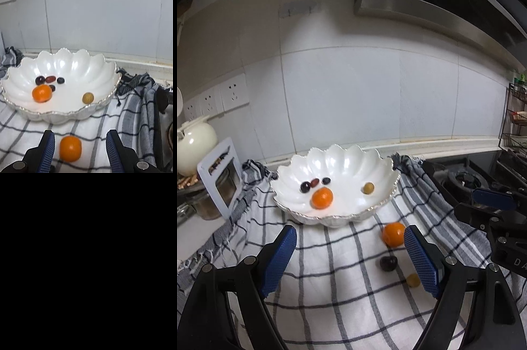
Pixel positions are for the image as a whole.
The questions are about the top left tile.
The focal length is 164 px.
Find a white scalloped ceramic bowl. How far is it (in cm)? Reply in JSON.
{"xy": [78, 64], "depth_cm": 48.4}
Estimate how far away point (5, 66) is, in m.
0.519
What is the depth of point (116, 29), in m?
0.439
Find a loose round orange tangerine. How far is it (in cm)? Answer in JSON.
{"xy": [70, 148], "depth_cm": 24.5}
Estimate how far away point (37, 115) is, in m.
0.281
